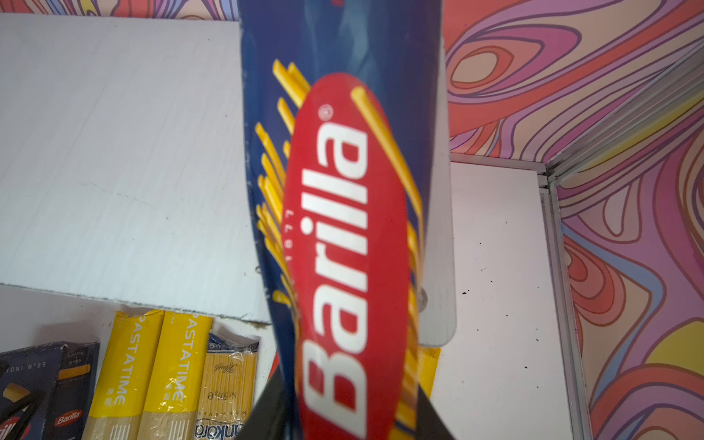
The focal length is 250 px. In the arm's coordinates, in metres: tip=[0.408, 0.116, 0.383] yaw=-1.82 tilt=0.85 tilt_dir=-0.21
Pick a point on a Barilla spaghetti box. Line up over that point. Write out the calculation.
Barilla spaghetti box: at (338, 110)
Spot straight below the gripper: (336, 354)
Error right in the image ~ 0.004 m
Error up in the image ~ 0.052 m
Image right, in the arm's axes = (cos(yaw), sin(yaw)) = (cos(-1.82), sin(-1.82)) = (-0.247, -0.969)
Image up, in the arm's axes = (-sin(yaw), cos(yaw)) = (0.969, -0.247)
Move = error right * image right + error up * image up = 0.004 * (-0.247, -0.969) + 0.052 * (0.969, -0.247) = (0.049, -0.017) m
Target = tip + move = (0.408, 0.116) + (0.049, -0.017) = (0.457, 0.099) m
Distance to move = sqrt(0.049**2 + (-0.017)**2) = 0.052 m
Lined up before the move (within 0.02 m)? 0.052 >= 0.02, so no
